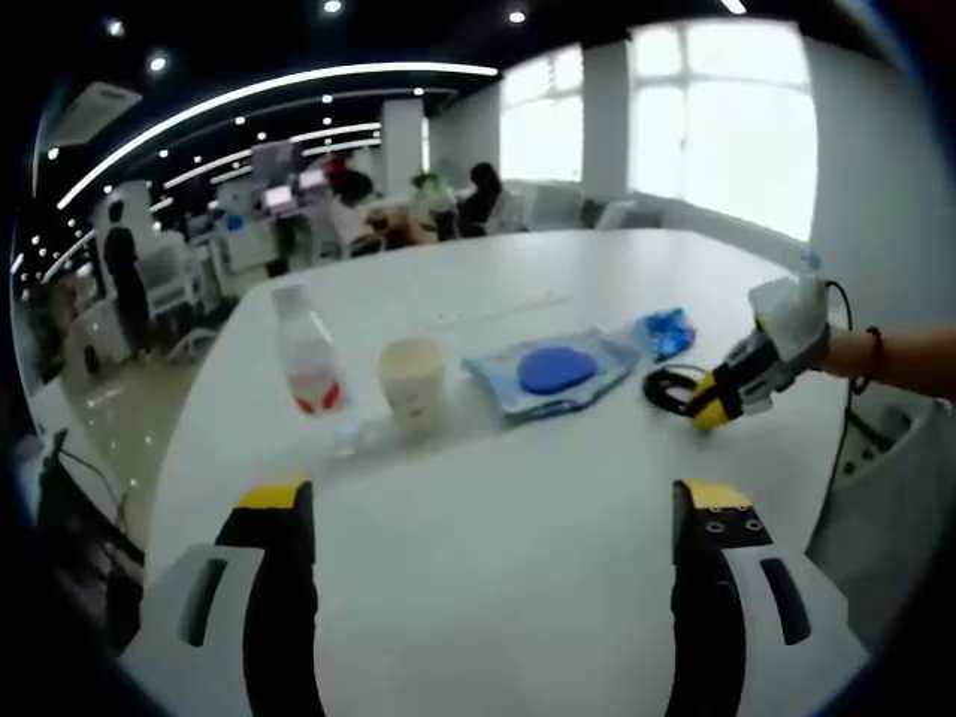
**Question:** Determine the physical width of the pale paper cup. Give it in cm.
**Answer:** 5.5 centimetres.

**Question:** How long would the pale paper cup be if I held it up to a ruler, in cm?
**Answer:** 9.9 centimetres.

**Question:** I'm wondering how far the blue wet-wipe pack near [545, 377] is from the bottle near [303, 342]. Give it in cm.
**Answer:** 26.5 centimetres.

**Question:** Range to the pale paper cup, in cm?
**Answer:** 29.9 centimetres.

